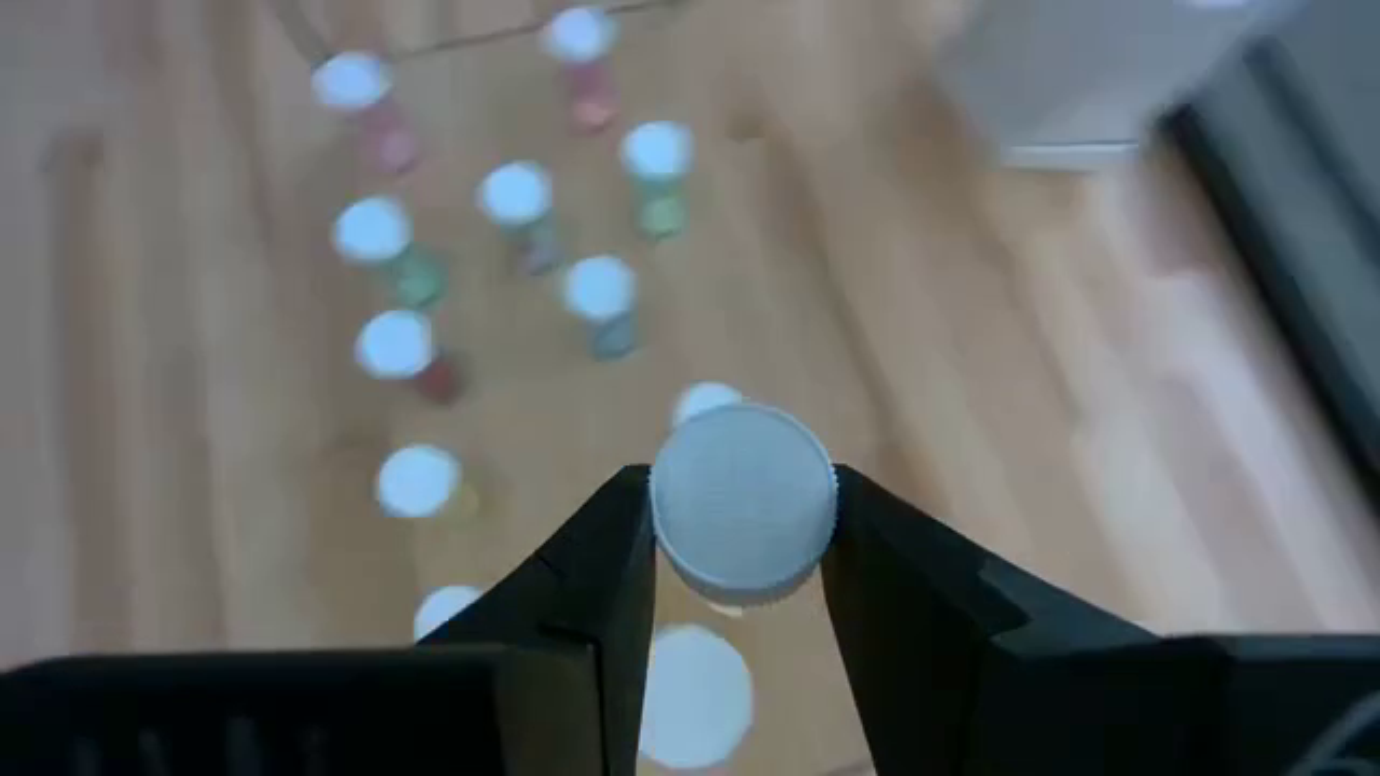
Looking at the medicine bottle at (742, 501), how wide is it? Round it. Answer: about 0.03 meters
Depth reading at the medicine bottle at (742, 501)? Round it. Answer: about 0.10 meters
